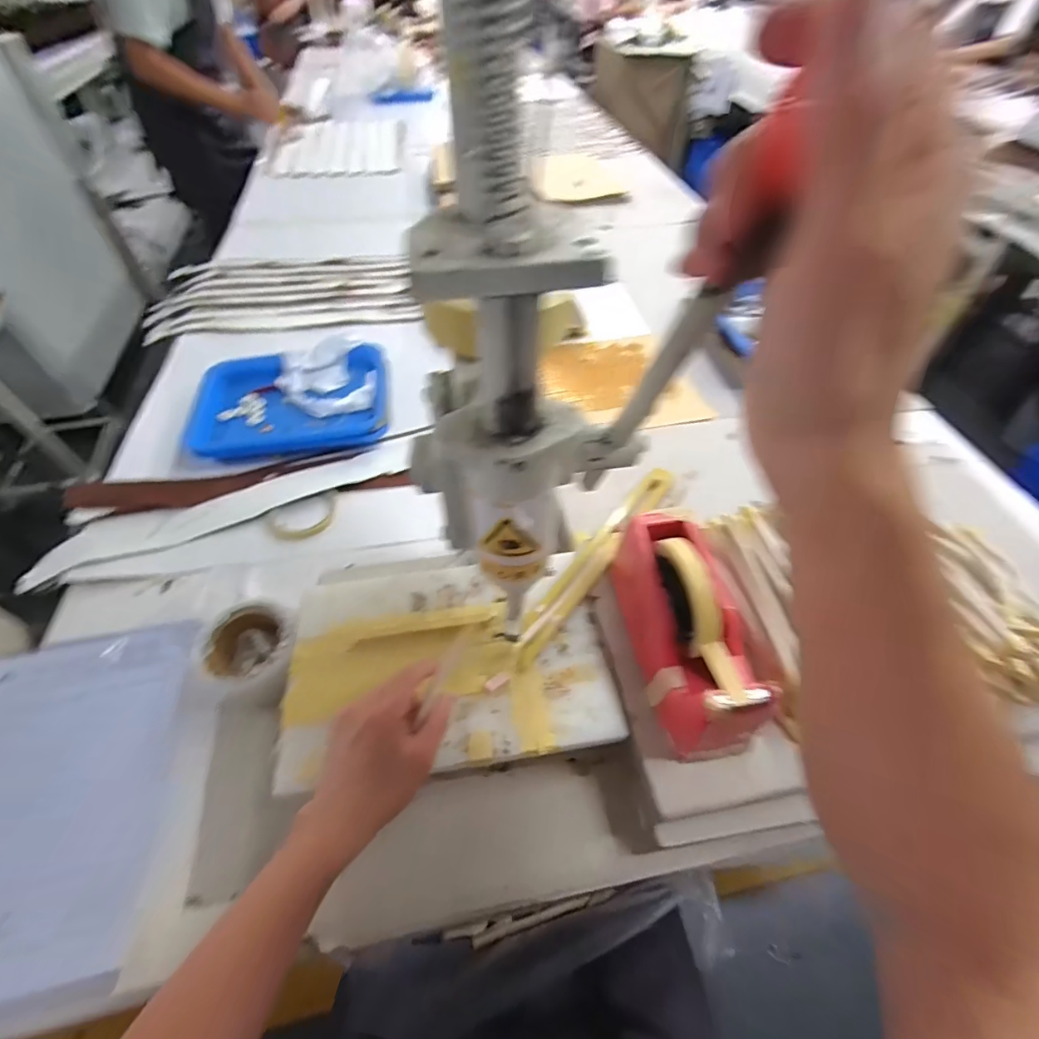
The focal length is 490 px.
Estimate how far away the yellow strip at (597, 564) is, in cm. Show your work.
Edges: (664, 470), (516, 657)
True size: about 26.3 cm
Size in pixels = sqrt((664 - 516)^2 + (657 - 470)^2) = 238 px
Depth = focal length * true size / size in pixels = 490 * 26.3 / 238 = 54.1 cm
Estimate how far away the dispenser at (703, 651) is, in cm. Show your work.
Edges: (629, 521), (741, 748)
True size: about 22.4 cm
Size in pixels = sqrt((741 - 629)^2 + (748 - 521)^2) = 253 px
Depth = focal length * true size / size in pixels = 490 * 22.4 / 253 = 43.4 cm
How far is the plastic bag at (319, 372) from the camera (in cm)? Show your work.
Edges: (273, 383), (377, 383)
True size: about 16.4 cm
Size in pixels = 377 - 273 = 104 px
Depth = focal length * true size / size in pixels = 490 * 16.4 / 104 = 77.3 cm
